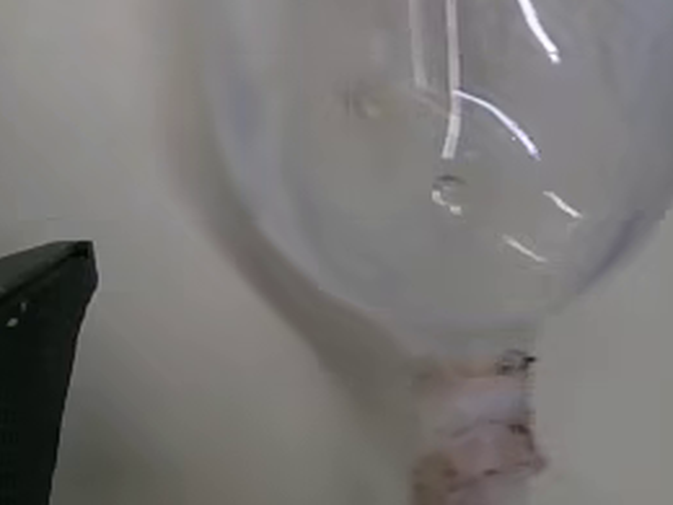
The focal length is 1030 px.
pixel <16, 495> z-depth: 8.1 centimetres
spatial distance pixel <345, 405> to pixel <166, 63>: 6.1 centimetres
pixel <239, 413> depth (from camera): 15.3 centimetres
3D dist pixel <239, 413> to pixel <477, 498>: 3.7 centimetres
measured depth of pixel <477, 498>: 14.3 centimetres
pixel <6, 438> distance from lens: 7.8 centimetres
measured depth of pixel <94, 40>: 14.4 centimetres
